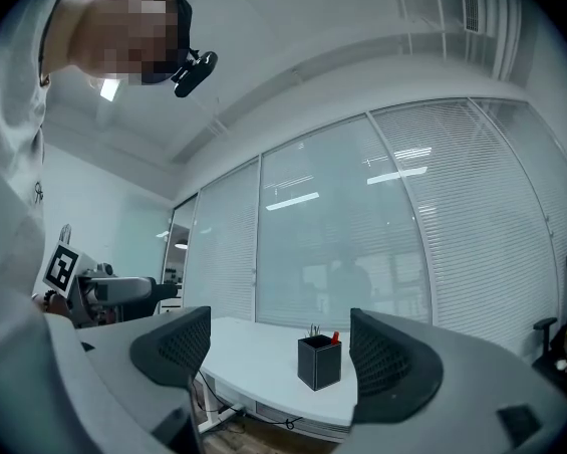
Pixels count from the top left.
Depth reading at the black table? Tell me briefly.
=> I can't see the black table here.
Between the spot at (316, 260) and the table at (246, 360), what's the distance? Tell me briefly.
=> The estimated distance from the table at (246, 360) to the spot at (316, 260) is 64.9 centimeters.
